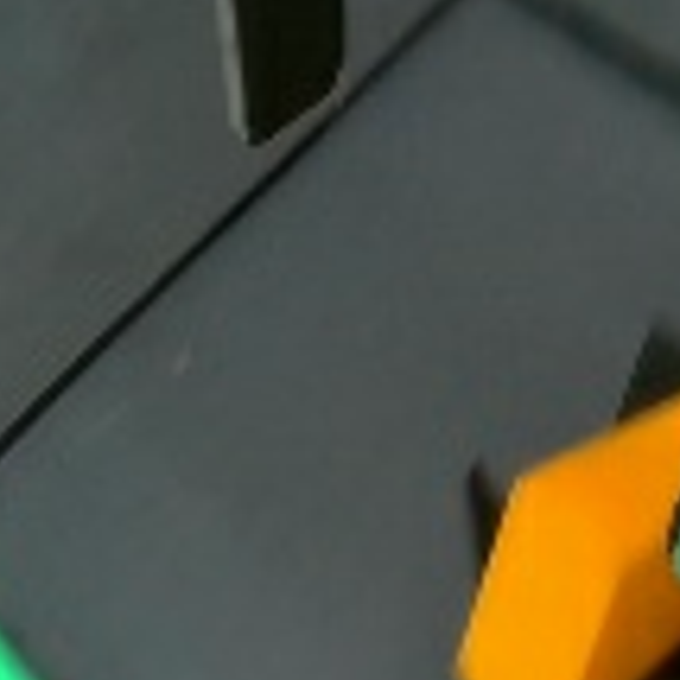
<question>Is the surface at (219, 155) less than 28 inches out from the lens? Yes or no?</question>
<answer>yes</answer>
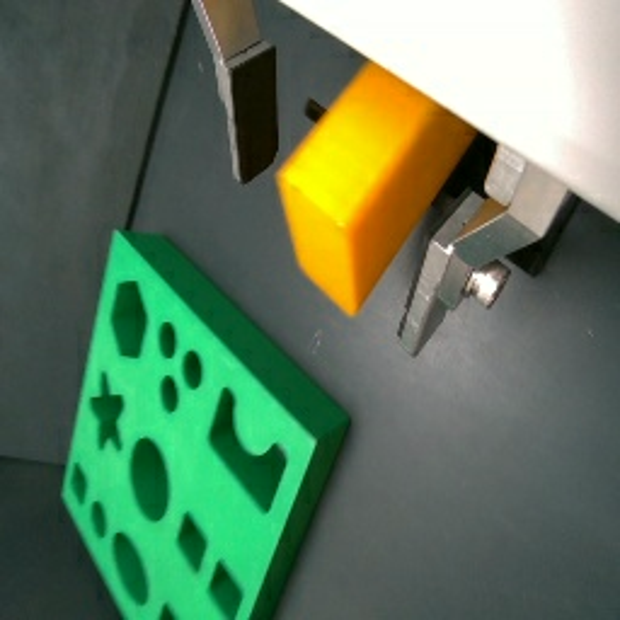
<question>Is the surface at (359, 316) less than 20 inches out from the lens? Yes or no?</question>
<answer>yes</answer>
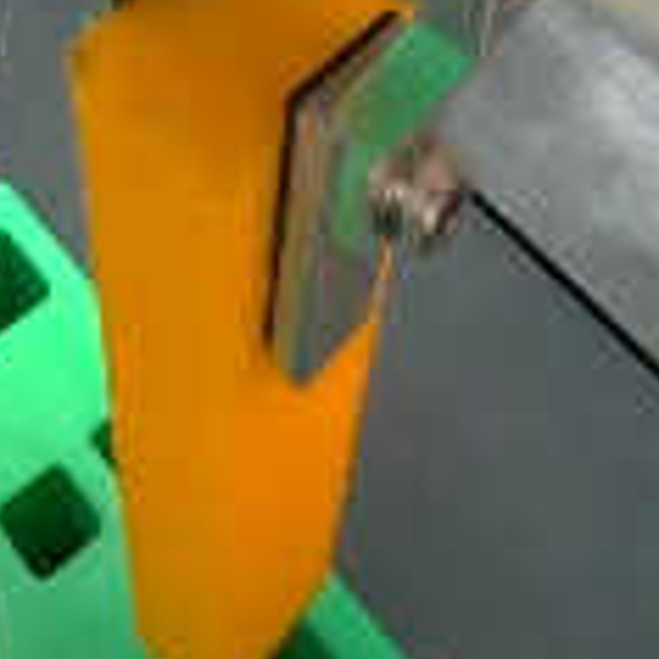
<question>Is the surface at (583, 639) less than 9 inches out from the lens? Yes or no?</question>
<answer>no</answer>
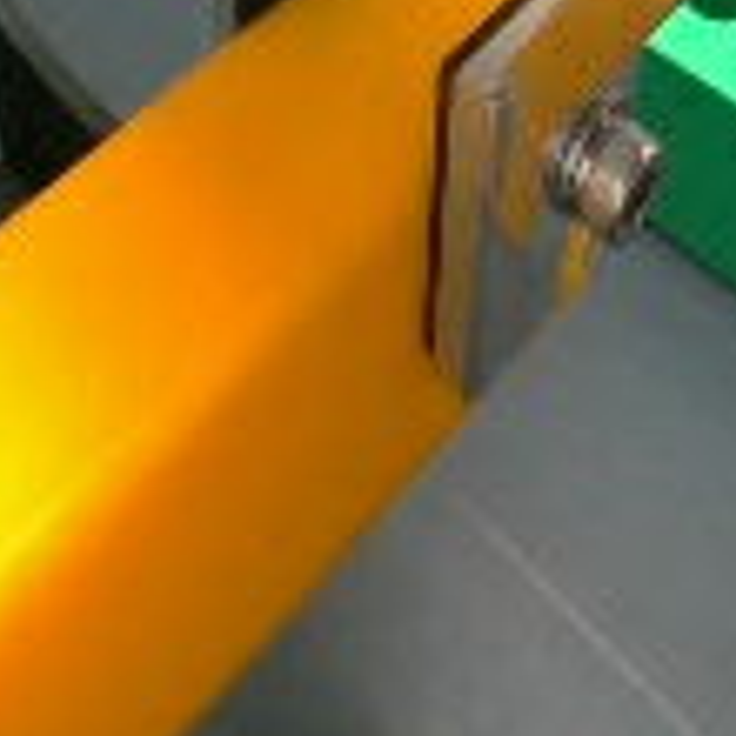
<question>Is the surface at (43, 404) less than 2.8 inches out from the lens? Yes or no?</question>
<answer>no</answer>
